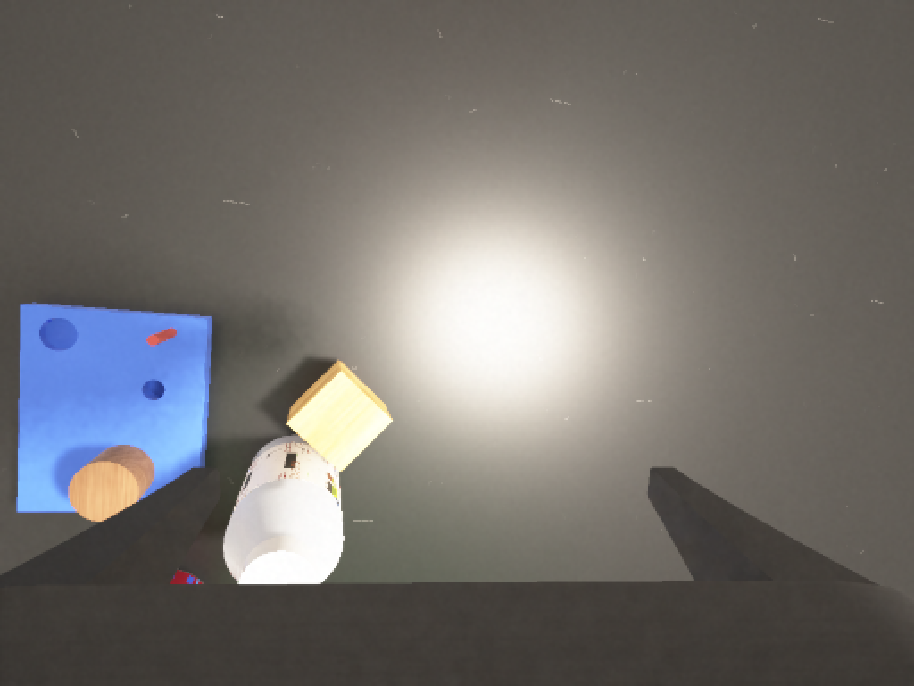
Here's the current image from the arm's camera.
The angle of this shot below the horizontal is 75°.
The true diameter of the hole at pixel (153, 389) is 1cm.
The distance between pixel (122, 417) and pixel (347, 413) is 12cm.
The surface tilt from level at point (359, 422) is 0°.
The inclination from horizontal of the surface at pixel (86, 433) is 0°.
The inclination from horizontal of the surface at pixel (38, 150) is 0°.
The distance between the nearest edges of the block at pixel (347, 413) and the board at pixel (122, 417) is 5cm.
